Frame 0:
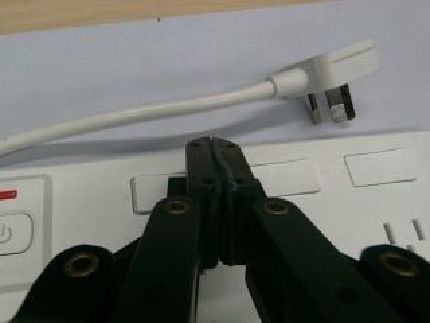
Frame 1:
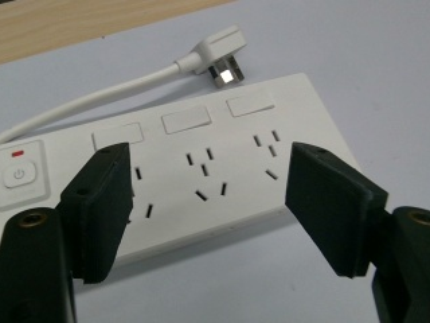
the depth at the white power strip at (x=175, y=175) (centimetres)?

16.9

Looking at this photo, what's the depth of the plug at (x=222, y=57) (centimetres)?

20.3

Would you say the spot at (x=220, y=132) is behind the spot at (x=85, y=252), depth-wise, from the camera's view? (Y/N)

Y.

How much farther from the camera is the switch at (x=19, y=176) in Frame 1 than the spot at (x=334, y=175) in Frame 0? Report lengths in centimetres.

3.2

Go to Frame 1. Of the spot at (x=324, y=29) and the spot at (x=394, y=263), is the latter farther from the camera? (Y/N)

N.

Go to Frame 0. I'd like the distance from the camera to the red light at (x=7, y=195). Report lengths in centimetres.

9.6

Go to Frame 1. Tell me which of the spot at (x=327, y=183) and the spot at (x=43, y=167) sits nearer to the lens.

spot at (x=327, y=183)

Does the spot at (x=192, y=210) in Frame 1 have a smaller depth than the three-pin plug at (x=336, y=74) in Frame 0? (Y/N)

N.

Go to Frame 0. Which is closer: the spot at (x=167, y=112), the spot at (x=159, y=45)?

spot at (x=167, y=112)

